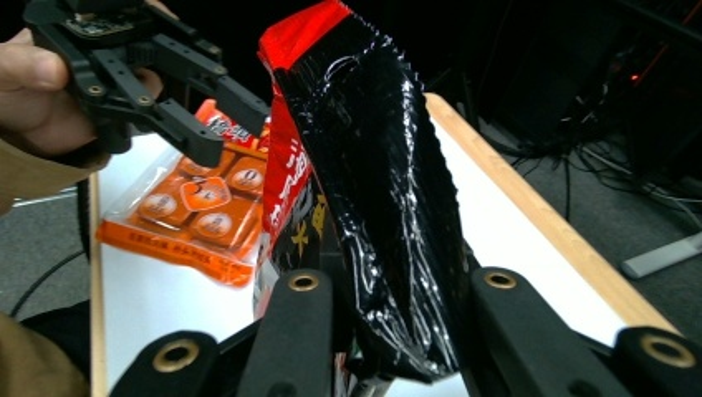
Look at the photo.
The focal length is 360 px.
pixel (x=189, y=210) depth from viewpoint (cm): 40.0
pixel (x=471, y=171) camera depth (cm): 54.4
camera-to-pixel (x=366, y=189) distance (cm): 8.0
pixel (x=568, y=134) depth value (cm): 164.5
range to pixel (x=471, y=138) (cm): 61.9
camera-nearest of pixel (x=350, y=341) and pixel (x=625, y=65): pixel (x=350, y=341)
